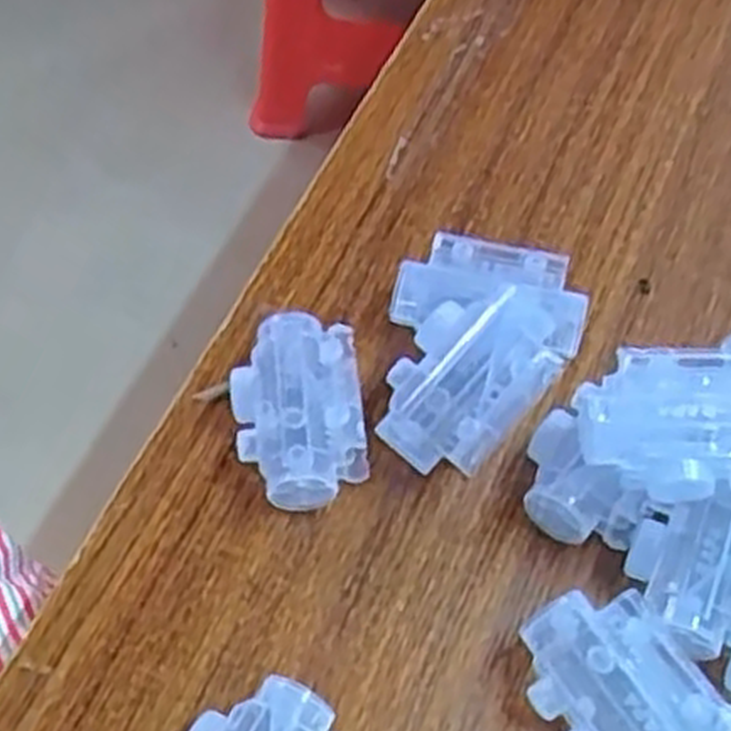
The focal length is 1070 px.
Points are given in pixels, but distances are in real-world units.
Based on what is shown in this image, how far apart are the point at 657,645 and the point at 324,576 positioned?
10.8 cm

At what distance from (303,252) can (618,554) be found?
172mm

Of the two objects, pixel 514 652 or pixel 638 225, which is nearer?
pixel 514 652

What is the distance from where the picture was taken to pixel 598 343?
41.2 cm

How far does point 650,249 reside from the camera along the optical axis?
0.435 m

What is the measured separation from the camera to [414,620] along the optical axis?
353mm

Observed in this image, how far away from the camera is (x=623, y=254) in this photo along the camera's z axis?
0.434 m

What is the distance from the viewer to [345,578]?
1.178 ft

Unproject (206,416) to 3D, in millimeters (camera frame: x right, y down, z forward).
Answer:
(-59, 19, 392)

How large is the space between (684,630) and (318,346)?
15.3 centimetres

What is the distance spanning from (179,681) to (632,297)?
0.736 ft

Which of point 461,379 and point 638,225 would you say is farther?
point 638,225

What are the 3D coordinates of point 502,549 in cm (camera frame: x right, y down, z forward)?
(4.6, 6.3, 36.7)

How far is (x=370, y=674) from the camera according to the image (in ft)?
1.121

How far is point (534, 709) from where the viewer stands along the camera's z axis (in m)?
0.329

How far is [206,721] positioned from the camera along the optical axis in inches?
12.38

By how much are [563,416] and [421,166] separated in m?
0.142

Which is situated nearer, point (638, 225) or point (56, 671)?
point (56, 671)

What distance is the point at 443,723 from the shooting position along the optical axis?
13.16 inches

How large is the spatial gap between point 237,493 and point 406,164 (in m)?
0.168

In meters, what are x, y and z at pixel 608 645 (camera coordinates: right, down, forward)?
(0.072, 0.084, 0.321)
